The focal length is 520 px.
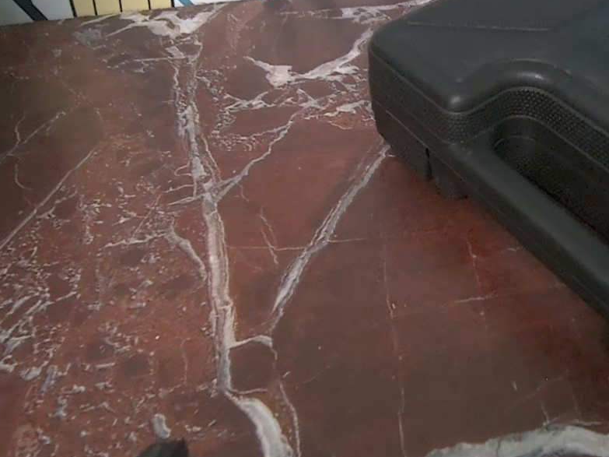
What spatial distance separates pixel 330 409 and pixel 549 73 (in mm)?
152

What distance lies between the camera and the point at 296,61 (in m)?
0.34

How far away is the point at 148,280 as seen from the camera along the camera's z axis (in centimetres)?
25.9

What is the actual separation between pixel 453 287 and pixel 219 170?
0.14m

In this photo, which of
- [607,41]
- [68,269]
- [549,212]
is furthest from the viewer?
[68,269]

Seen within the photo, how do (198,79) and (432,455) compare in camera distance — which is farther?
(198,79)

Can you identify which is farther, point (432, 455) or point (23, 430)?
point (23, 430)

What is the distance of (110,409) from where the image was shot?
22.6cm

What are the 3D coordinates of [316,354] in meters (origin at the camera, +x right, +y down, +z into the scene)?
(0.007, 0.046, 0.220)

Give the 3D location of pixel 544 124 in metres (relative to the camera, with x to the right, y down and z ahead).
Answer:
(0.100, -0.041, 0.202)

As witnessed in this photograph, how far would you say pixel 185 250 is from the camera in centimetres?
26.6

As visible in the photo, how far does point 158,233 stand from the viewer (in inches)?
10.79

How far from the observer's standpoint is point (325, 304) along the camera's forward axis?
9.15 inches

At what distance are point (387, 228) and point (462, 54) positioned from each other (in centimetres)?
8.3

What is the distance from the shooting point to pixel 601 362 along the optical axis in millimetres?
190

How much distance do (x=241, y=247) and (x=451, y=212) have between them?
0.10 m

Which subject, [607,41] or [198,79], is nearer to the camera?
[607,41]

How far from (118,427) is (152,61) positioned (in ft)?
0.74

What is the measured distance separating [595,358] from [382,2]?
0.28 meters

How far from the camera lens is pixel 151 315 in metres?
0.25

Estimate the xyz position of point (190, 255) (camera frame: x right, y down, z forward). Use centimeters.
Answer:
(-4.8, 1.0, 26.3)

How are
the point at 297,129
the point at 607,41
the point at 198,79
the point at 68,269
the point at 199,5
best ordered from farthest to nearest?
the point at 199,5 > the point at 198,79 > the point at 297,129 > the point at 68,269 > the point at 607,41

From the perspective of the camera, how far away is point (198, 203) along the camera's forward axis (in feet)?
0.93
